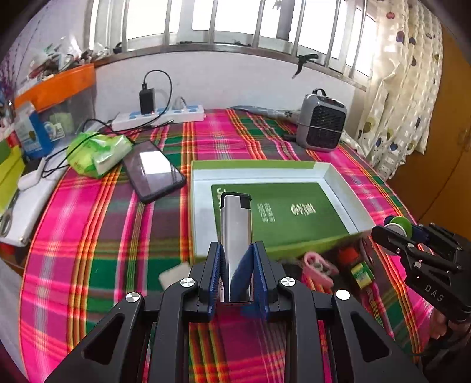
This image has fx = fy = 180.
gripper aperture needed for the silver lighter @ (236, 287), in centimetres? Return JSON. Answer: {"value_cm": 1.7}
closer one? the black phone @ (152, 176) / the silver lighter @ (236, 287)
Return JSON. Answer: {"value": "silver lighter"}
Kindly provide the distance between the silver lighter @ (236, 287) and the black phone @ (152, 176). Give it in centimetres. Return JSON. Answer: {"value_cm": 21.7}
